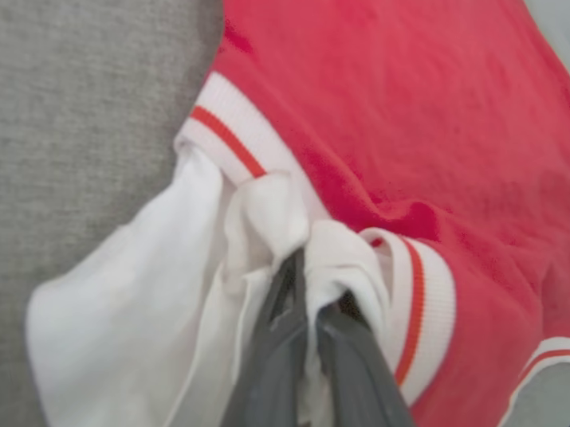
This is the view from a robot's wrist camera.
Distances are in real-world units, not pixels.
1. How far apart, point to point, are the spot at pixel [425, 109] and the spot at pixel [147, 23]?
About 11.0cm
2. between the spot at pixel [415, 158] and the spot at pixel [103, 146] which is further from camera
The spot at pixel [415, 158]
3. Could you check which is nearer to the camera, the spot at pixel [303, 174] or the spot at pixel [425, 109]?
The spot at pixel [303, 174]
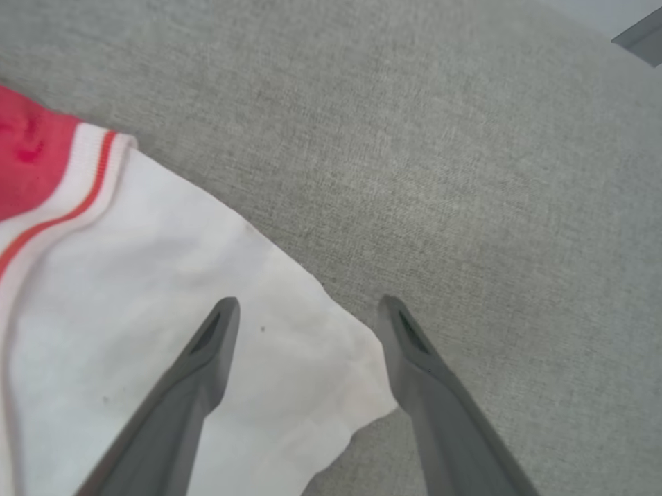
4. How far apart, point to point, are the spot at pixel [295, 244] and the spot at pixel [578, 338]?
About 13.7cm
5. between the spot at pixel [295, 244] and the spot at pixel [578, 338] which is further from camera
The spot at pixel [578, 338]
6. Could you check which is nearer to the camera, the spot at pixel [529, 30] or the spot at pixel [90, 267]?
The spot at pixel [90, 267]
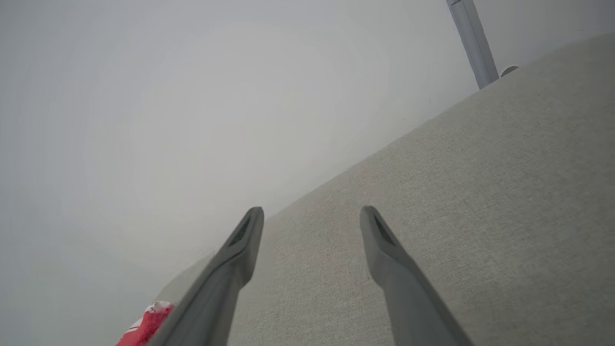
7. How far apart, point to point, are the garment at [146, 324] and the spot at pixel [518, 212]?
About 55.7cm
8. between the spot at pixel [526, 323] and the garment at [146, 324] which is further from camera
The garment at [146, 324]
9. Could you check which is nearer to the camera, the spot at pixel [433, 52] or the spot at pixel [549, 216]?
The spot at pixel [549, 216]
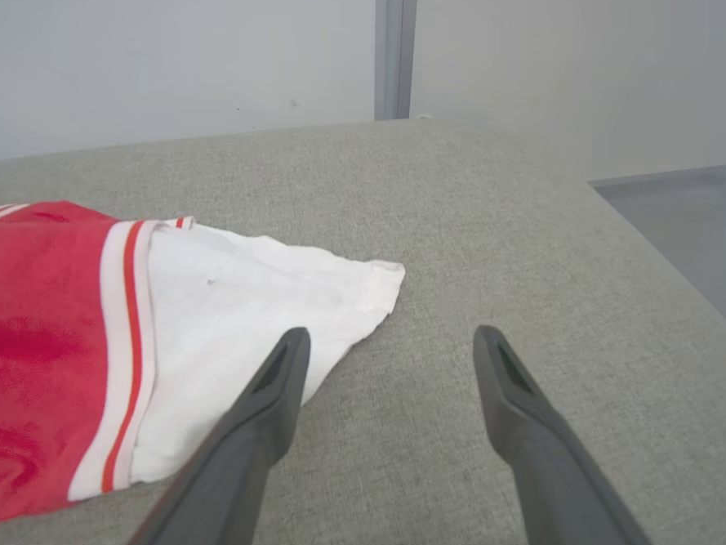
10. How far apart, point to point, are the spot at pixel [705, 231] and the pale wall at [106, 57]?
About 97.0cm
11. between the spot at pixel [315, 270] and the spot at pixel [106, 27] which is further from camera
The spot at pixel [106, 27]
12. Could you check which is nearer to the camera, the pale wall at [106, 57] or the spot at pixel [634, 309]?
The spot at pixel [634, 309]
